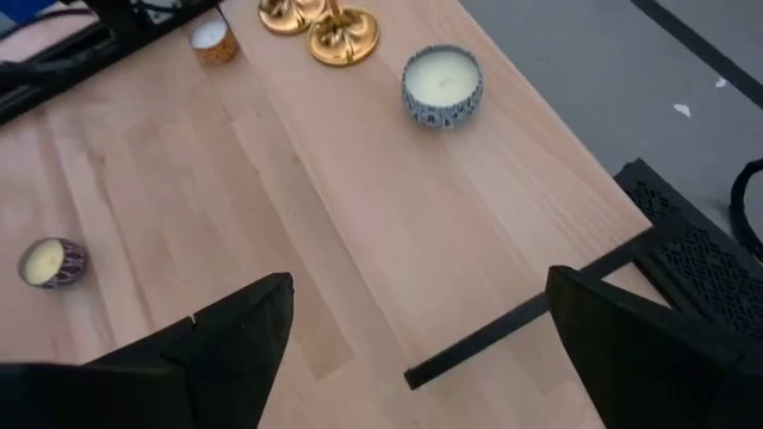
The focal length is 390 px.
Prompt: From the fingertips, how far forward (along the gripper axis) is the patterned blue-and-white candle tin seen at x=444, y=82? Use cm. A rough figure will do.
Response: Estimated 21 cm.

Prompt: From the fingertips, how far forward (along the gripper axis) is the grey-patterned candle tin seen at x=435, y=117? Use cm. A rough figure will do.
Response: Estimated 20 cm.

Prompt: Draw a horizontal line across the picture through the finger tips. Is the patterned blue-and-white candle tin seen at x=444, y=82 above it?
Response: Yes.

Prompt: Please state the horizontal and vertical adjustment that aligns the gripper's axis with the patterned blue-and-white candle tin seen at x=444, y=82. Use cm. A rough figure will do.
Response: To center the patterned blue-and-white candle tin seen at x=444, y=82 on the tool axis, the gripper moves 3 cm right and 5 cm up.

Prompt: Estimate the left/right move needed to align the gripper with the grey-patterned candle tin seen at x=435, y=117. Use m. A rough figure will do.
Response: For the grey-patterned candle tin seen at x=435, y=117: 0.03 m right.

